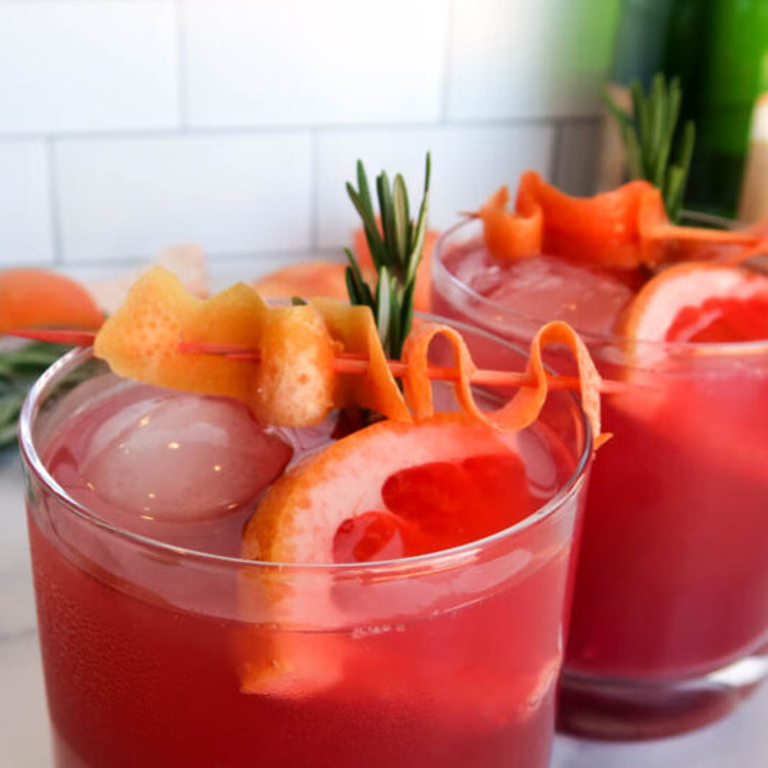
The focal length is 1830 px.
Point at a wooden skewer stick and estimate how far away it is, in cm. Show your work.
Position in the image: (340, 362)
Opposite edges: (16, 332), (621, 388)
Span in pixels = √((621 - 16)² + (388 - 332)²) = 608 px
Physical span ≈ 9.1 cm
Depth = focal length × physical span / span in pixels = 1830 × 9.1 / 608 = 27.4 cm
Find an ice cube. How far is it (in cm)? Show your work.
Position in the image: (180, 457)
Opposite edges: (79, 461), (290, 454)
Span in pixels = √((290 - 79)² + (461 - 454)²) = 211 px
Physical span ≈ 3.3 cm
Depth = focal length × physical span / span in pixels = 1830 × 3.3 / 211 = 28.6 cm
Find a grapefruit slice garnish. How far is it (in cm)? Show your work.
Position in the image: (363, 526)
Opposite edges: (237, 647), (484, 425)
Span in pixels = √((484 - 237)² + (647 - 425)²) = 332 px
Physical span ≈ 4.8 cm
Depth = focal length × physical span / span in pixels = 1830 × 4.8 / 332 = 26.5 cm
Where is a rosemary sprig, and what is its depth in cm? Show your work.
Position in the image: (388, 254)
Opposite edges: (386, 173), (388, 356)
Span in pixels = √((388 - 386)² + (356 - 173)²) = 183 px
Physical span ≈ 3.0 cm
Depth = focal length × physical span / span in pixels = 1830 × 3.0 / 183 = 30.0 cm
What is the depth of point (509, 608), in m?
0.264
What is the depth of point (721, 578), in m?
0.333
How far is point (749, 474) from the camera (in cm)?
32.5
